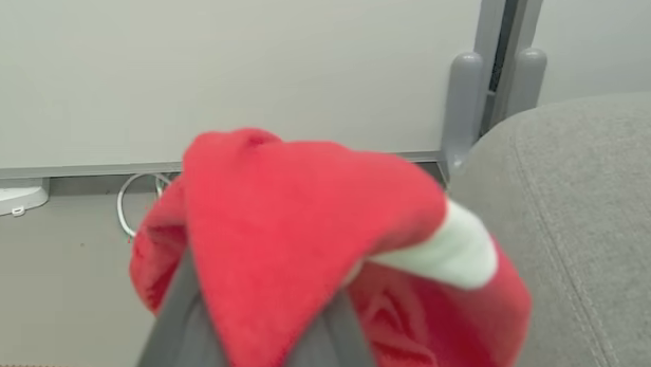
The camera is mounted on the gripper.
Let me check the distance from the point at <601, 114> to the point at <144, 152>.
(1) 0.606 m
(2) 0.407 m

(1) 0.606 m

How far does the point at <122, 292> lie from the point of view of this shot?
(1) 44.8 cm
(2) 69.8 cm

(2) 69.8 cm

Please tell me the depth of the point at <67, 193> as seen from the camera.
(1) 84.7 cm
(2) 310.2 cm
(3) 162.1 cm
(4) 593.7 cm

(1) 84.7 cm

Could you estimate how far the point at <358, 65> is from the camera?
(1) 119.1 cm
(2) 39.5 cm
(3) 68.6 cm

(3) 68.6 cm

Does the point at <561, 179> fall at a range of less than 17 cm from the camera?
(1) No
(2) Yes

(1) No

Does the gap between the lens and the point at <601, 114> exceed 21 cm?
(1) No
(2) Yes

(2) Yes

